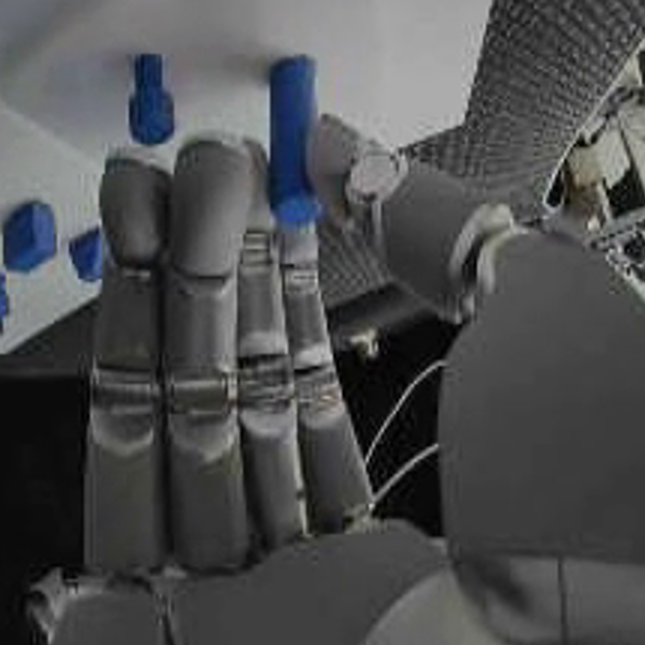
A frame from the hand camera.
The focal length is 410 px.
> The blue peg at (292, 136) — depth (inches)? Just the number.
4.6
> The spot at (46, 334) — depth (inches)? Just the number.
12.1
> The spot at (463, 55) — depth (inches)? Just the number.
6.4
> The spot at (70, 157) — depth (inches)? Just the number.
5.2
